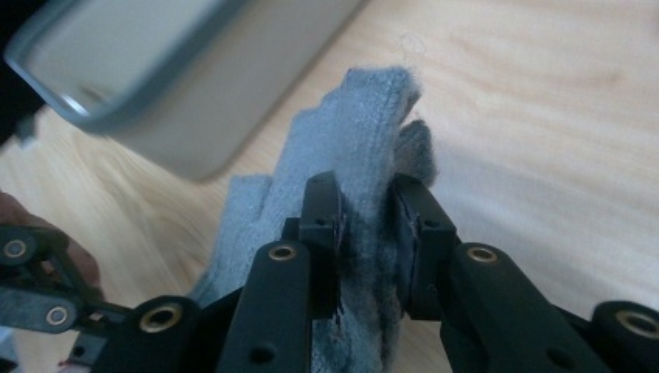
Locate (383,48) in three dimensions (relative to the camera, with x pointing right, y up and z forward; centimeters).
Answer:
(4.0, 10.0, 24.7)

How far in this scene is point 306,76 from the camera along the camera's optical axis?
261mm

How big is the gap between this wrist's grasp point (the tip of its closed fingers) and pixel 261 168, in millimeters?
134

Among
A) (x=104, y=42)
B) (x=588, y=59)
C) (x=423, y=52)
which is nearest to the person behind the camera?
(x=588, y=59)

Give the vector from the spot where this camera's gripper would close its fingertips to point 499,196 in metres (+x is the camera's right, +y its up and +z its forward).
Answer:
(0.077, 0.001, 0.057)

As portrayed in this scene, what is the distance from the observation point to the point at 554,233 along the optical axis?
15.3 centimetres

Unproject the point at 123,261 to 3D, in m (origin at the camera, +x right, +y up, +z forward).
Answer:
(-0.145, -0.054, 0.237)

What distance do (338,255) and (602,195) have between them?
14.4 centimetres

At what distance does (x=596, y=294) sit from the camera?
13.7 cm

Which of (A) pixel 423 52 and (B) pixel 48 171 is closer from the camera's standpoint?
(A) pixel 423 52

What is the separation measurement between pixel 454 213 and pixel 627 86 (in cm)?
11.0

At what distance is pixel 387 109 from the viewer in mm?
100

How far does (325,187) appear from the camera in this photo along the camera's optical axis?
9.5cm

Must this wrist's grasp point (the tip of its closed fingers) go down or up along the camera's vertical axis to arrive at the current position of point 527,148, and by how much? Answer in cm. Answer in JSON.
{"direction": "up", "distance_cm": 2.6}

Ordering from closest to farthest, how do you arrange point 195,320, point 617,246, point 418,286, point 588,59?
point 195,320 → point 418,286 → point 617,246 → point 588,59

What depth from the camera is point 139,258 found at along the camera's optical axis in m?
0.234

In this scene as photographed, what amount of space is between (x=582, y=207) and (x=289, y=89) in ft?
0.643

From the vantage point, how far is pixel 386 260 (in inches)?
3.56

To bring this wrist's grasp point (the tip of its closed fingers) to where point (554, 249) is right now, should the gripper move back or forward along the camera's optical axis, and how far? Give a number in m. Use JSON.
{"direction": "forward", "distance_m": 0.037}

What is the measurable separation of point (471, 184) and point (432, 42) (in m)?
0.113

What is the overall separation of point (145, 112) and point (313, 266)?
146 millimetres

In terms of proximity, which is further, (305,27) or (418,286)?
(305,27)

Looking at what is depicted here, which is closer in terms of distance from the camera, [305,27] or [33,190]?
[305,27]

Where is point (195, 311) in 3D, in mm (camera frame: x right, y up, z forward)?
(-23, -22, 58)

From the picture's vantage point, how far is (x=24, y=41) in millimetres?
267

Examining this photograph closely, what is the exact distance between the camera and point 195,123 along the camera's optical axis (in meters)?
0.204

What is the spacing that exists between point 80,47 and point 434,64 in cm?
29.6
